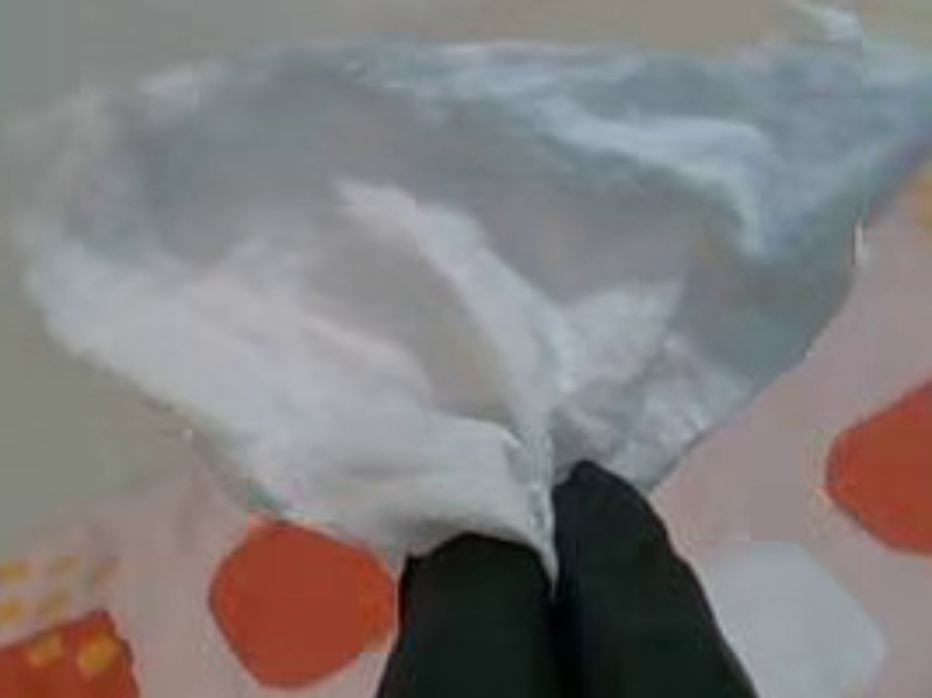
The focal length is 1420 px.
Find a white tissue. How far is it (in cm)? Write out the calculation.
Location: (420, 277)
Edges: (55, 329), (849, 279)
Span in the image = sqrt((849 - 55)^2 + (329 - 279)^2) = 796 px
True span: about 6.5 cm
Depth = focal length * true span / span in the image = 1420 * 6.5 / 796 = 11.6 cm
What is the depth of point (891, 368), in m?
0.355
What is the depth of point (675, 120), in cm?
11.2
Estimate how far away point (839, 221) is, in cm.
11.1
